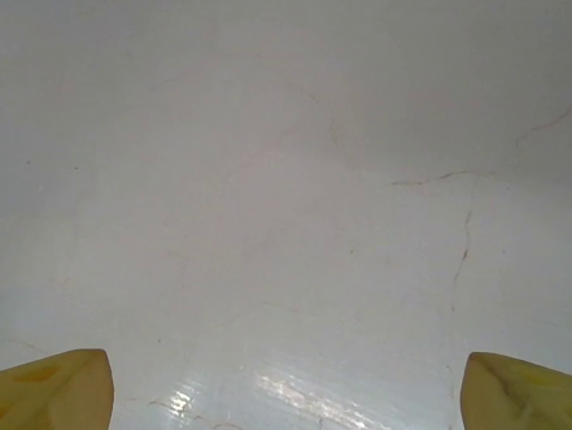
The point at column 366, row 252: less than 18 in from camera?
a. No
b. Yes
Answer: b
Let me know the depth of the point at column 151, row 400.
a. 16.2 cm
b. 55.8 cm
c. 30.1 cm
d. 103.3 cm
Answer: c
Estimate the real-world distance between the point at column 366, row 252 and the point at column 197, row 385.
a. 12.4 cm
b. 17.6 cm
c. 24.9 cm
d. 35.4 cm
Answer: a
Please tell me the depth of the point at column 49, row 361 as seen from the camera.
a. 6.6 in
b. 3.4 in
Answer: b
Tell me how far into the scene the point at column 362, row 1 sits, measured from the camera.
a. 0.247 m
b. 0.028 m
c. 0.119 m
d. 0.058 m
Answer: a
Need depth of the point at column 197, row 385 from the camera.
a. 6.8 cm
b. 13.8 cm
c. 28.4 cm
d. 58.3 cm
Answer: c
